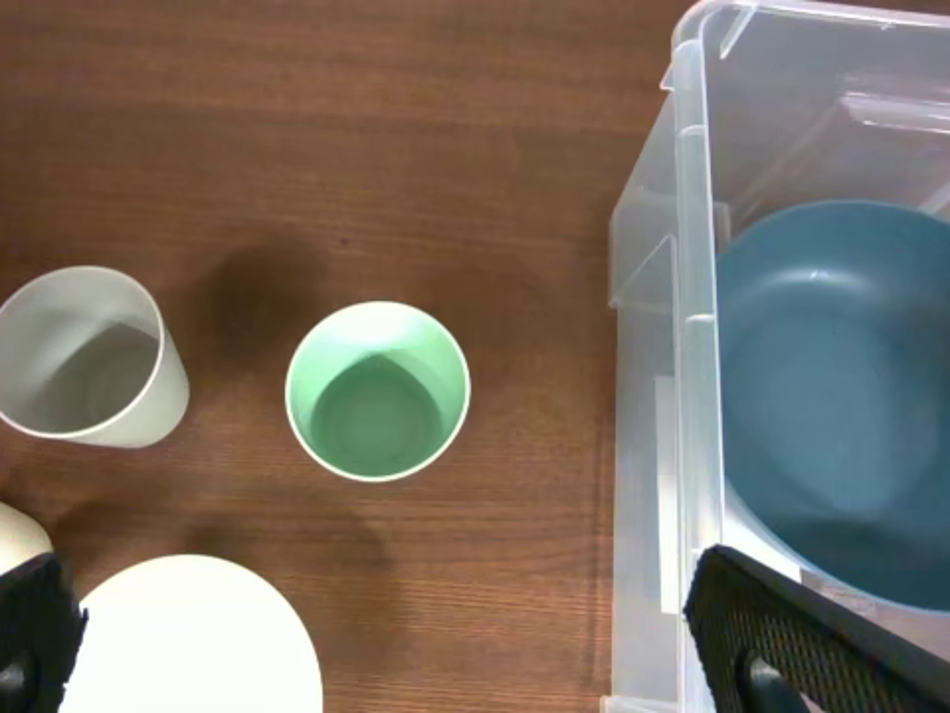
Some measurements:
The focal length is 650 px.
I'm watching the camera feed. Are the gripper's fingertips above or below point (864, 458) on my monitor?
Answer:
The gripper's fingertips appear below point (864, 458) in the 2D image.
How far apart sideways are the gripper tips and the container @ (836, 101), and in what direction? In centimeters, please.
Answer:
I'd say 21.1 cm to the right.
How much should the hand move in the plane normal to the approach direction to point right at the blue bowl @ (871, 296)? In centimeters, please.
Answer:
The sideways and vertical offset from the gripper's axis to the blue bowl @ (871, 296) is 27.7 cm to the right and 5.7 cm down.
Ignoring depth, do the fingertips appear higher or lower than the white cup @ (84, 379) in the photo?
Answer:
The fingertips are lower in the photo.
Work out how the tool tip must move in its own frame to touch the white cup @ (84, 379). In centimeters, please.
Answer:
You'd move 16.3 cm to the left, 8.7 cm down and 22.9 cm forward.
